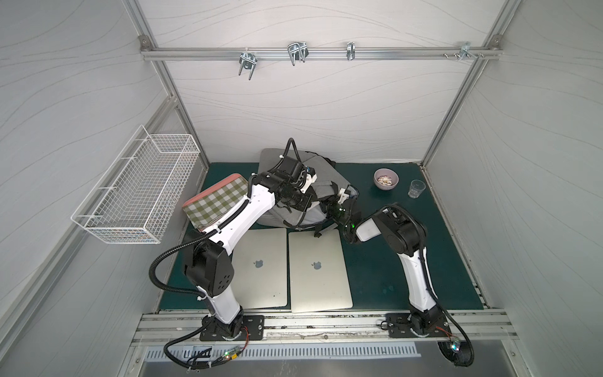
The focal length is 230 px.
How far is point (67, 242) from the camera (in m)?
0.521
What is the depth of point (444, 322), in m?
0.761
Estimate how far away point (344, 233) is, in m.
0.857
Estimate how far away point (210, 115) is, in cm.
103.0
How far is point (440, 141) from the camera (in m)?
1.130
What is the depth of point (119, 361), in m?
0.699
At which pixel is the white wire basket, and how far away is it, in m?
(134, 200), 0.697 m
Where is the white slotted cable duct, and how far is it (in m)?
(280, 352), 0.718 m
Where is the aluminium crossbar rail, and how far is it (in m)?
(145, 54), 0.783 m
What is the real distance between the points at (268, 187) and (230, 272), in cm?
21.0
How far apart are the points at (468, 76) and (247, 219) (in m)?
0.995
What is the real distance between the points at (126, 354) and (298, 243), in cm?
63.6
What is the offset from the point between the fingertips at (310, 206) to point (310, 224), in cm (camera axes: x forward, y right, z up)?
8.7, -0.1, -8.0
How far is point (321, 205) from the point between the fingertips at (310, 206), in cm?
13.1
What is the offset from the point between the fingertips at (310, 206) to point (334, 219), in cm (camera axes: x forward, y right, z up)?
8.0, 9.6, -5.9
